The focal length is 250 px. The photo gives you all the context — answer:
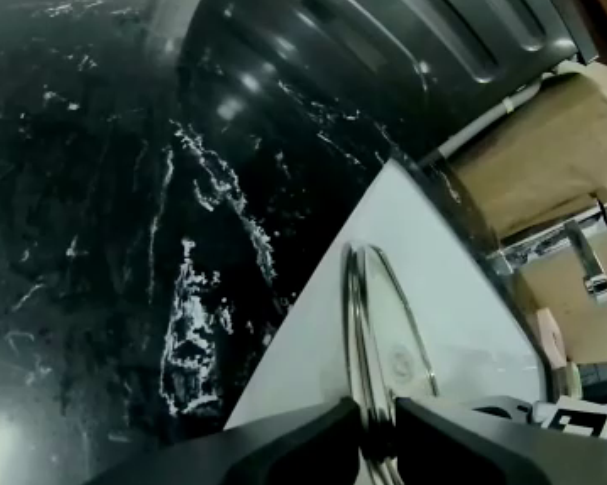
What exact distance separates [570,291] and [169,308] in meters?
0.52

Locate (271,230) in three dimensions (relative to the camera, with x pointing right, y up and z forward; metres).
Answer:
(-0.013, 0.005, 0.106)

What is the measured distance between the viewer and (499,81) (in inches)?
12.07

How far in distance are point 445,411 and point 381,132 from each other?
21.7 centimetres

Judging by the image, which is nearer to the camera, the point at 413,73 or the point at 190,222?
the point at 190,222

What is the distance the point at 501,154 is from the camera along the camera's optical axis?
0.32 m

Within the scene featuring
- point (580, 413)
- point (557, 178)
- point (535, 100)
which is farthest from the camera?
point (535, 100)

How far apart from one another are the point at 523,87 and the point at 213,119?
0.49 meters

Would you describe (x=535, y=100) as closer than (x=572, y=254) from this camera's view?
No

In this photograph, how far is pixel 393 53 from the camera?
35.3 cm

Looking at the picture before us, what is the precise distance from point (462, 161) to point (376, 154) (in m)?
0.34

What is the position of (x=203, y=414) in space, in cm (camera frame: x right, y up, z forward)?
(-3.1, -4.7, 6.3)

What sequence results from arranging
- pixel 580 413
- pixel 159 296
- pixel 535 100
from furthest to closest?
pixel 535 100 → pixel 580 413 → pixel 159 296

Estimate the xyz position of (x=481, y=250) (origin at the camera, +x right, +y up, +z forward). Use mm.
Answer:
(200, -5, 244)

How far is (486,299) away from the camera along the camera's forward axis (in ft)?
0.88

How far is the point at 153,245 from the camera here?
0.08m

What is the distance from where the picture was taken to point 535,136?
0.27 meters

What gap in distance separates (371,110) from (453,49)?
0.834 ft

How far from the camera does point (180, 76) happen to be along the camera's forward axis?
11.9 centimetres

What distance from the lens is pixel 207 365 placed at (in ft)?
0.23

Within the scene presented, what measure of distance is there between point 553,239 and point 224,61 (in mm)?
386

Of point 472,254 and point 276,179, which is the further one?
point 472,254

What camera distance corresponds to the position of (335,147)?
6.33 inches
